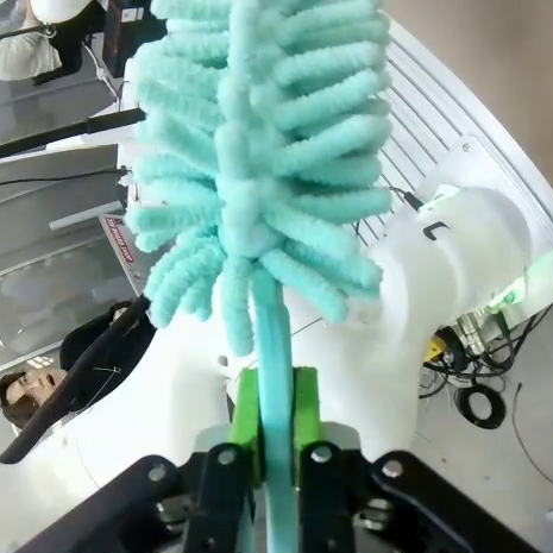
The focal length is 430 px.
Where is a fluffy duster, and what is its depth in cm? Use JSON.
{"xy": [255, 156], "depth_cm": 9.9}
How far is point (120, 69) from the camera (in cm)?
207.5
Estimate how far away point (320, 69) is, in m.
0.097
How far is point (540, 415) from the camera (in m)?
1.283
